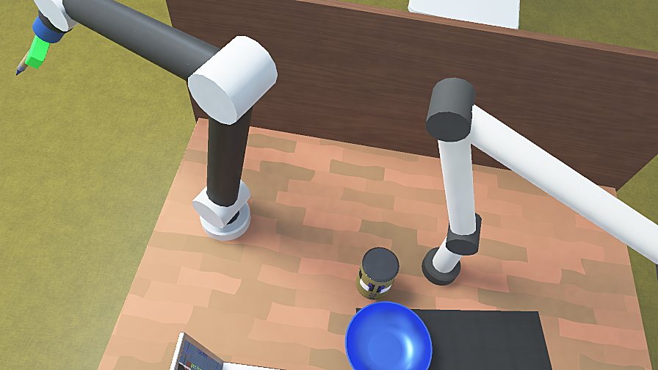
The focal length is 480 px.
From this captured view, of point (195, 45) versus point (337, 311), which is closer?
point (195, 45)

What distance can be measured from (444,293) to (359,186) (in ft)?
1.046

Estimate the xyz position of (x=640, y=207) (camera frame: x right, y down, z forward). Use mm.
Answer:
(1310, 94, 2016)

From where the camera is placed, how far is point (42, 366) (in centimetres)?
151.8

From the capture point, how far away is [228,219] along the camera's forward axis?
3.260 feet

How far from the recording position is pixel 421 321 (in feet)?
3.119

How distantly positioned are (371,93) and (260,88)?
0.469 meters

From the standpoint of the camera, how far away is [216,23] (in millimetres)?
977

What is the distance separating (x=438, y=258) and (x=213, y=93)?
0.595 m

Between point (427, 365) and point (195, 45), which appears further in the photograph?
point (427, 365)

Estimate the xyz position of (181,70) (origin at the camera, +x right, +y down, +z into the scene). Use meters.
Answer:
(-0.211, -0.163, 0.685)

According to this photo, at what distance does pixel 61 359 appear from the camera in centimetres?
153.4

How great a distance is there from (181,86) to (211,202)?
139.6 cm

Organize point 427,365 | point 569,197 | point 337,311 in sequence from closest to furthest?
point 569,197 < point 427,365 < point 337,311

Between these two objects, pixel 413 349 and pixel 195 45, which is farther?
pixel 413 349

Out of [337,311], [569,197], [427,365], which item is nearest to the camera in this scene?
[569,197]

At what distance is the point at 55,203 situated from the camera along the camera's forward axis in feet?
6.001

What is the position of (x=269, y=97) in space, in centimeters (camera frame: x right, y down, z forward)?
(-14.0, -20.8, 113.7)

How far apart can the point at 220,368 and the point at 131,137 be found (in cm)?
139.7

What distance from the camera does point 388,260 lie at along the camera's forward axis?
94.6 cm

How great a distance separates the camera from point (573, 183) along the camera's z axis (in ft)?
2.159

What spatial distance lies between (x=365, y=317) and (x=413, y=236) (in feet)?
0.765

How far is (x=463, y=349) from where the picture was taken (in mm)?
971
